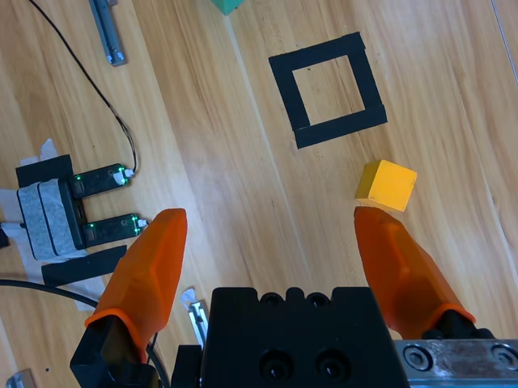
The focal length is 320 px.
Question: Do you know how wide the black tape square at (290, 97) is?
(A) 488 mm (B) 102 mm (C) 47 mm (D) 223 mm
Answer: (B)

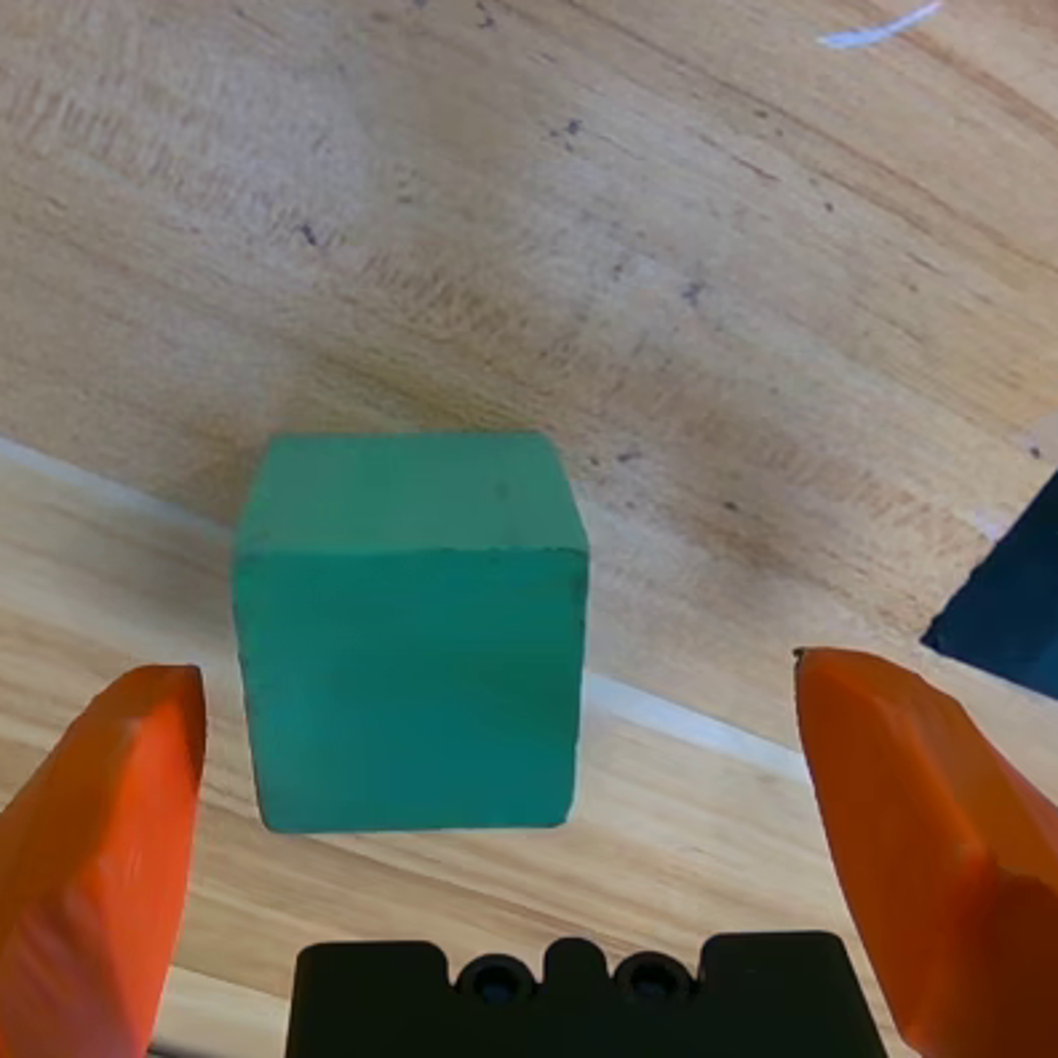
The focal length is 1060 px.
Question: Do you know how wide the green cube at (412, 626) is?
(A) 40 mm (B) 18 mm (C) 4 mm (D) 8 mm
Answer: (A)

